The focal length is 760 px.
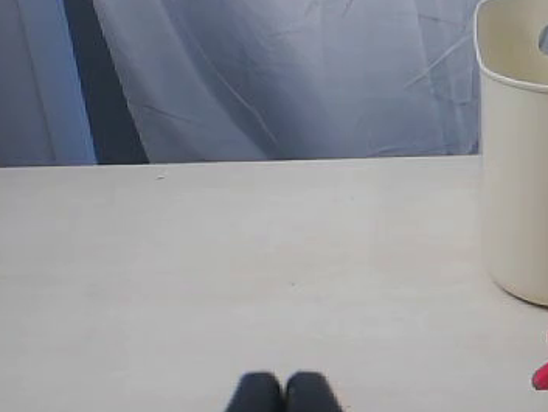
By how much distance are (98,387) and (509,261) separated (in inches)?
10.10

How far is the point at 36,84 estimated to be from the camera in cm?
110.2

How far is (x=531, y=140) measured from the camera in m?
0.42

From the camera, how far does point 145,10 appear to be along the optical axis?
916 millimetres

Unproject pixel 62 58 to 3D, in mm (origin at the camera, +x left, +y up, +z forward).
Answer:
(293, 204, 1071)

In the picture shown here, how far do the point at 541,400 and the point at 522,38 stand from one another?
0.32 meters

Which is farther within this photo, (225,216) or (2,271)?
(225,216)

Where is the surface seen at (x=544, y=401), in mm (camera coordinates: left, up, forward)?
(-141, -102, 399)

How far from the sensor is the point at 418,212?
0.59 metres

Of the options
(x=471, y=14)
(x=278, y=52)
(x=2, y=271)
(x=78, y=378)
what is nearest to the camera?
(x=78, y=378)

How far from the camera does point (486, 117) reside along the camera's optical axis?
0.46 m

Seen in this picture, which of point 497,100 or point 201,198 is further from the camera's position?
point 201,198

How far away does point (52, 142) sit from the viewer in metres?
1.14

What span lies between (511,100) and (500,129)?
25 mm

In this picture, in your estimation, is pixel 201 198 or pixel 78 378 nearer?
pixel 78 378

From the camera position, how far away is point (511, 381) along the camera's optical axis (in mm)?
414

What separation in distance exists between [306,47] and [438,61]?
0.470 feet

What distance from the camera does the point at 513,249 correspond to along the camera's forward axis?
0.46 metres

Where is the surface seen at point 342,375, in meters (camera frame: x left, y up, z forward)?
(-0.038, -0.095, 0.428)

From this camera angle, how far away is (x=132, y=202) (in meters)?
0.65

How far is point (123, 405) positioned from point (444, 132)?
0.53 metres

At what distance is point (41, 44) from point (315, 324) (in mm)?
751

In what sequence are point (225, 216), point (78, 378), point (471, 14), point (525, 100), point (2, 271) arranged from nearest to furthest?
point (525, 100) → point (78, 378) → point (2, 271) → point (225, 216) → point (471, 14)
